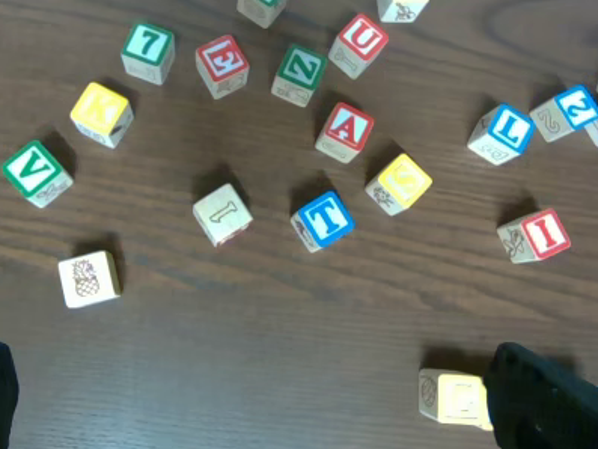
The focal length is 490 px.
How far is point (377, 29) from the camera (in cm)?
37.0
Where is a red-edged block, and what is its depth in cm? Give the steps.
Location: (547, 235)
Edges: (535, 213), (555, 254)
Apparent size = √((555 − 535)² + (254 − 213)²) = 46 px
Real size ≈ 3.2 cm
Depth = focal length × real size ÷ apparent size = 490 × 3.2 ÷ 46 = 34.1 cm
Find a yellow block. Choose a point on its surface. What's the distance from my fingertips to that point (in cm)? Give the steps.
Where the fingertips would meet: at (242, 372), depth ≈ 9.5 cm
Yellow block: at (101, 106), depth ≈ 33.7 cm
Ahead = object depth − fingertip depth = 33.7 − 9.5 = 24.2 cm
Right of the fingertips ≈ -9.9 cm
Down from the fingertips ≈ -9.8 cm
Distance = √(ahead² + right² + down²) = √(24.2² + (-9.9)² + (-9.8)²) = 27.9 cm
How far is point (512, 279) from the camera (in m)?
0.370
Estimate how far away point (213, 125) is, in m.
0.374
